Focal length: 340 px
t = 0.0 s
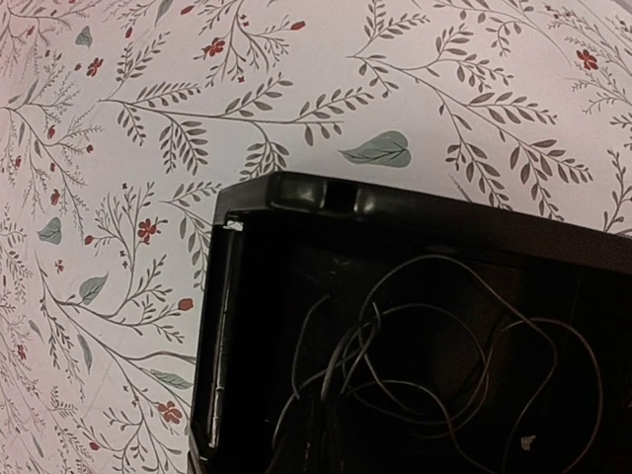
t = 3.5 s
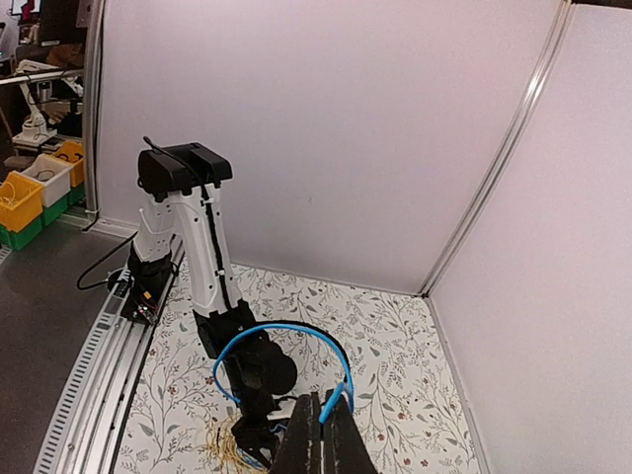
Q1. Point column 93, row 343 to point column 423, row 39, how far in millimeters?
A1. 934

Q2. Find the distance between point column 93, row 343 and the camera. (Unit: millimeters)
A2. 545

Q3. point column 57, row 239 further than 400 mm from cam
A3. yes

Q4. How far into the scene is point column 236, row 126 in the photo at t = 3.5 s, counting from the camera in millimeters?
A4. 729

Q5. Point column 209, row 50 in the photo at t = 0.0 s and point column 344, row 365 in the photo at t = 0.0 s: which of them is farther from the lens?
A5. point column 209, row 50 in the photo at t = 0.0 s

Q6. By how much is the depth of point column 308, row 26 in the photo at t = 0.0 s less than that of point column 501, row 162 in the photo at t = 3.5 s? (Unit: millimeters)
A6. 607

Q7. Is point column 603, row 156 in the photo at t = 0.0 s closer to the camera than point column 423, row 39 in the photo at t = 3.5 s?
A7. yes

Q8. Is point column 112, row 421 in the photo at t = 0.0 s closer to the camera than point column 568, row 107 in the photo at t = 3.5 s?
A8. yes

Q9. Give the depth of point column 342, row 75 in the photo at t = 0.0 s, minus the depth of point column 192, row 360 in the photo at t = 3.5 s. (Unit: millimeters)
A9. -445

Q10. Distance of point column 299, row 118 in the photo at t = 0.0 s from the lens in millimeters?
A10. 160

